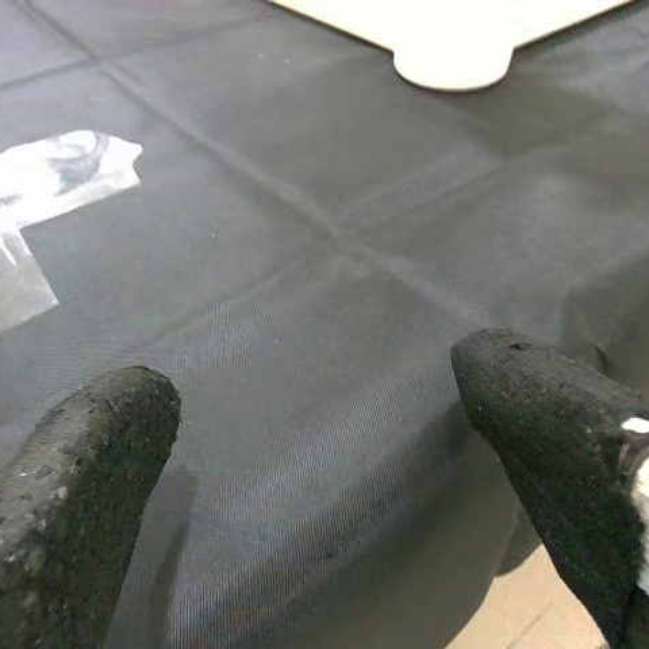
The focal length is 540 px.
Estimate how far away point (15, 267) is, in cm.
17.9
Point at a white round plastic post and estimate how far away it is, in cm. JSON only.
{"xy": [452, 43], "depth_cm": 25.6}
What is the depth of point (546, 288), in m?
0.164
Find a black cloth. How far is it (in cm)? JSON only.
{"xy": [331, 219], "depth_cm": 19.0}
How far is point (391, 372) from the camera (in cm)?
14.6
